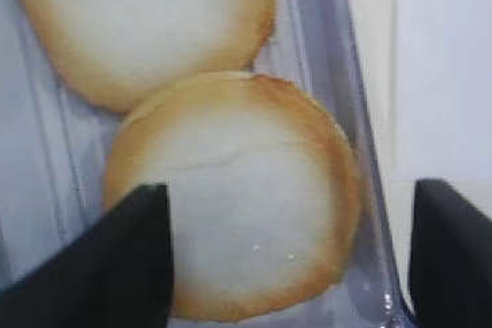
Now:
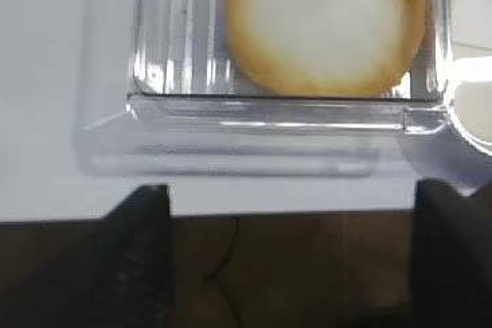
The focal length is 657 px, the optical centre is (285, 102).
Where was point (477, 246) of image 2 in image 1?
on the gripper
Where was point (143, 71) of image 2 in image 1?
hidden
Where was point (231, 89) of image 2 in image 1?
hidden
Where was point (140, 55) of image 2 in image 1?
hidden
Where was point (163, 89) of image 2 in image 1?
hidden
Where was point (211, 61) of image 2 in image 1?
hidden
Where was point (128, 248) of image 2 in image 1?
on the gripper
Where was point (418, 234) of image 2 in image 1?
on the gripper
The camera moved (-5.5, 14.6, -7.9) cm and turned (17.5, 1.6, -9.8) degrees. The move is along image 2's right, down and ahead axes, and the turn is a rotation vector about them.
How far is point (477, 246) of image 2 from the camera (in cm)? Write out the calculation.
In image 1: it moves with the camera, so can't triangulate
Depth by eye ≈ 9.1 cm
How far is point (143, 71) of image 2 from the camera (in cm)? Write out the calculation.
In image 1: hidden, so can't triangulate
Depth by eye ≈ 29.3 cm
